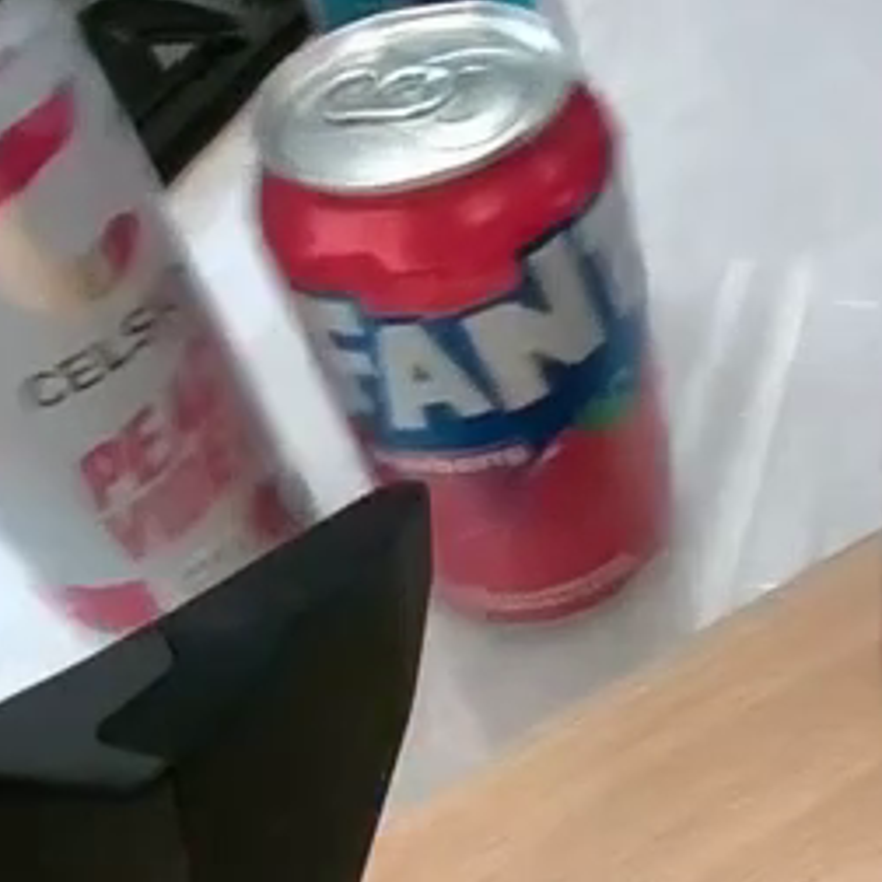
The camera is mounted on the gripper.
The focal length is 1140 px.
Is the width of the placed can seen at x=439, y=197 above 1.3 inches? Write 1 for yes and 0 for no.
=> 1
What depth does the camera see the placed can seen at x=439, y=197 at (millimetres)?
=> Around 173 millimetres.
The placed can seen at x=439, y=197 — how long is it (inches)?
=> Around 5 inches.
